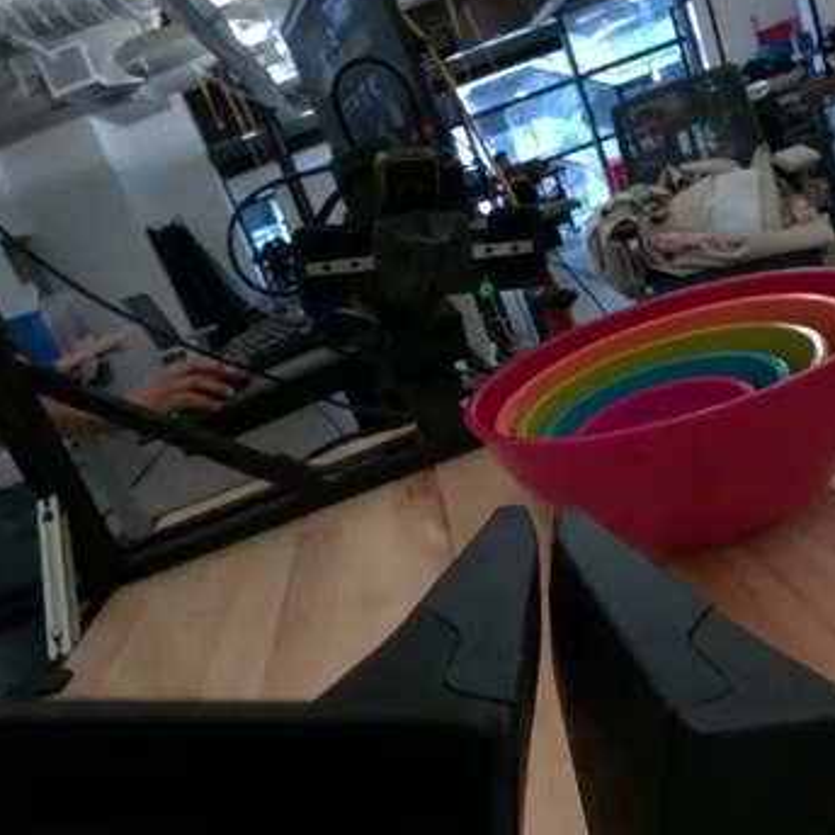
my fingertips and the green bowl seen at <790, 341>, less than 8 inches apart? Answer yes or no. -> No
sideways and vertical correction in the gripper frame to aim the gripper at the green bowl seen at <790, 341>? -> Right by 7.5 inches, then down by 3.1 inches
